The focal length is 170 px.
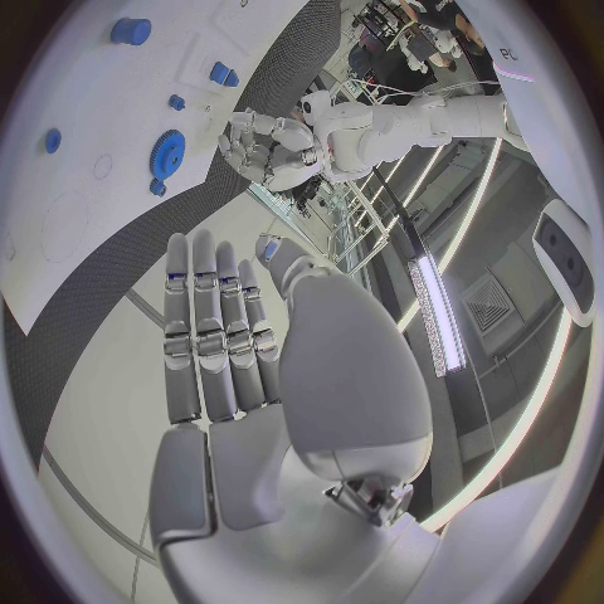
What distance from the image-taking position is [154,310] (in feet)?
2.141

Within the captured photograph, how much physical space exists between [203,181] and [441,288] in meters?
0.758

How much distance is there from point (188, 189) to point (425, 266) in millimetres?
751

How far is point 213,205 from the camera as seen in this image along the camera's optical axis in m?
0.475

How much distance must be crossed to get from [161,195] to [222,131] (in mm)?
165

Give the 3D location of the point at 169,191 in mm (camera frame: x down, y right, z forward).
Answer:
(-153, -222, 224)

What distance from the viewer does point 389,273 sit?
2155 mm

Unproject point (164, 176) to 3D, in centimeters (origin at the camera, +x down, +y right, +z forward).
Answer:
(-14.1, -18.6, 17.1)

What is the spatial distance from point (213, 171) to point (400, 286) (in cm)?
229.2

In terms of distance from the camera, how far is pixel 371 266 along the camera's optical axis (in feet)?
7.443

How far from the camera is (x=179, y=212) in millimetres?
298

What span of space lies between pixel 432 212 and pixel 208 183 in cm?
317.0

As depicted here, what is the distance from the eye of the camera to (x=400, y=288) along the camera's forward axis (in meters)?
1.974

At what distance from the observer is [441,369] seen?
1.321 ft

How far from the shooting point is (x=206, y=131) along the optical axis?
21.2 centimetres

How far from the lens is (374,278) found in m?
2.159

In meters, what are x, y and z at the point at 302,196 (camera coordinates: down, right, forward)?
(-0.948, 0.077, 1.788)
